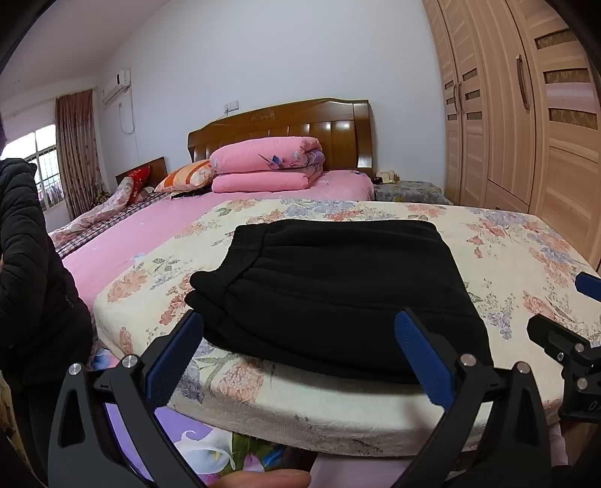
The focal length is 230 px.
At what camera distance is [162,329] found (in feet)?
0.86

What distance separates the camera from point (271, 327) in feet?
0.59

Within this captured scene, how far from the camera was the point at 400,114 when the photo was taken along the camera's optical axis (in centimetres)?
144.6

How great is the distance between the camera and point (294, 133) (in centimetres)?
167.7

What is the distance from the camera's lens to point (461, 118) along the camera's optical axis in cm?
100.1

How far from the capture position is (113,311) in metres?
0.30

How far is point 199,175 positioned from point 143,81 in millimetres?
2173

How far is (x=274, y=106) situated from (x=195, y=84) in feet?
3.40

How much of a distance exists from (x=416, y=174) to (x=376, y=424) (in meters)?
1.89

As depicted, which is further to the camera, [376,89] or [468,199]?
[376,89]

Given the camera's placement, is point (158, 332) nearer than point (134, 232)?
Yes

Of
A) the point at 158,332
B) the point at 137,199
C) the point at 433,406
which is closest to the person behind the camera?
the point at 433,406

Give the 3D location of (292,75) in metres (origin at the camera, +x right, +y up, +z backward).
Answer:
(-0.059, 1.437, -1.545)

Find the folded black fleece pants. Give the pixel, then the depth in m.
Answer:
(337, 286), 0.212 m

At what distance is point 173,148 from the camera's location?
2.26 m

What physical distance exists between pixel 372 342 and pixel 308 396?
0.08 m

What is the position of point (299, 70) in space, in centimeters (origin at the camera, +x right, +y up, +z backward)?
(-0.3, 146.2, -150.6)

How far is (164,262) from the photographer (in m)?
0.45
